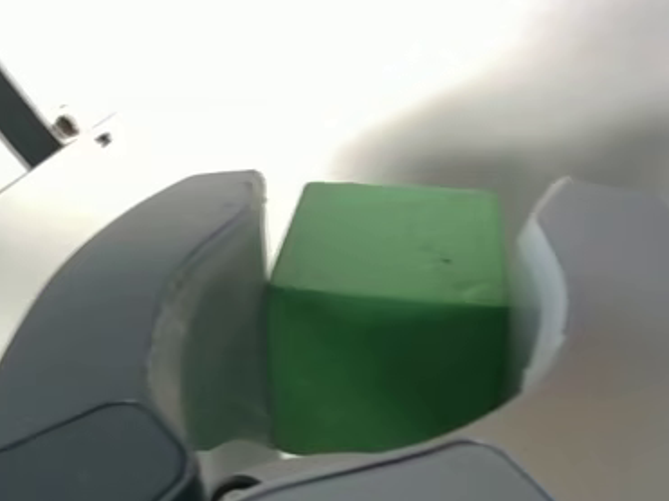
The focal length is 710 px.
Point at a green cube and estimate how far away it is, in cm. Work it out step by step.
Position in the image: (388, 327)
Endpoints: (267, 318), (507, 318)
Size in the image = 507 - 267 = 240 px
Real size ≈ 3.7 cm
Distance from the camera = focal length * real size / size in the image = 710 * 3.7 / 240 = 10.9 cm
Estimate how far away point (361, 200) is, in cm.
13.0
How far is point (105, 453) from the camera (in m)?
0.071
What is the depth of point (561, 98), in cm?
19.1
